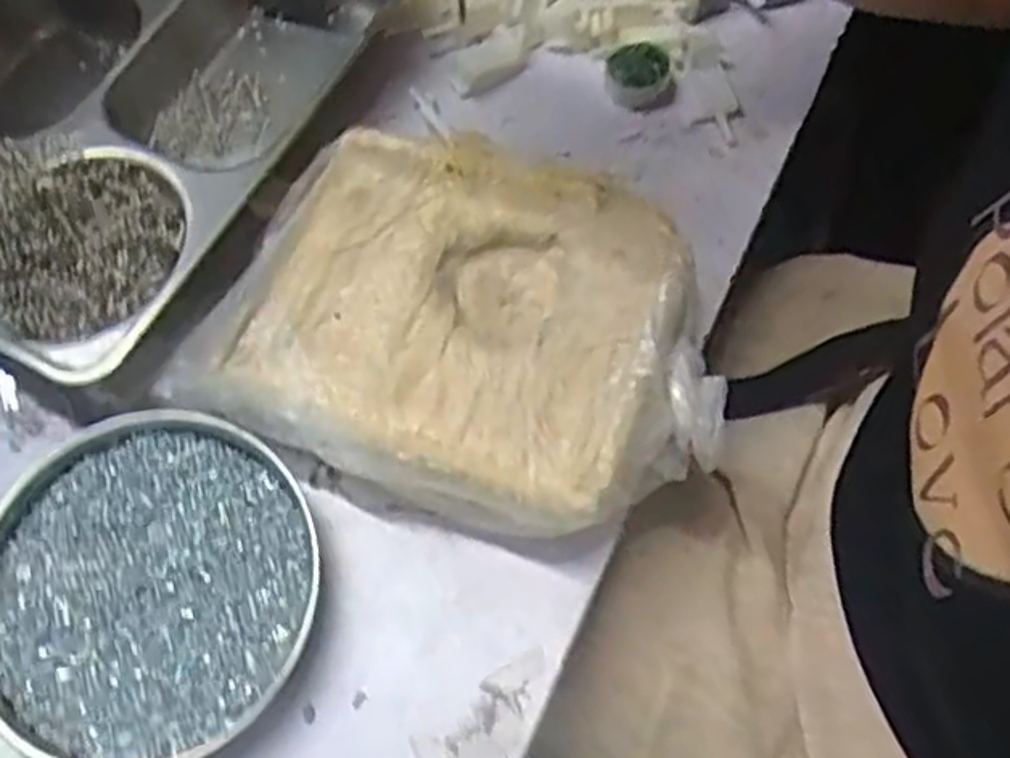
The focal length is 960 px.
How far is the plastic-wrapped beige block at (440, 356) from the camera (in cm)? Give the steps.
Opposite edges: (265, 236), (721, 430)
Real size ≈ 21.7 cm
Apparent size = √((721 − 265)² + (430 − 236)²) = 496 px
Depth = focal length × real size ÷ apparent size = 960 × 21.7 ÷ 496 = 42.0 cm
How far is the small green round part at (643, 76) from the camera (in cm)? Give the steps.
Opposite edges: (605, 76), (673, 76)
Real size ≈ 3.5 cm
Apparent size = 673 − 605 = 68 px
Depth = focal length × real size ÷ apparent size = 960 × 3.5 ÷ 68 = 49.4 cm
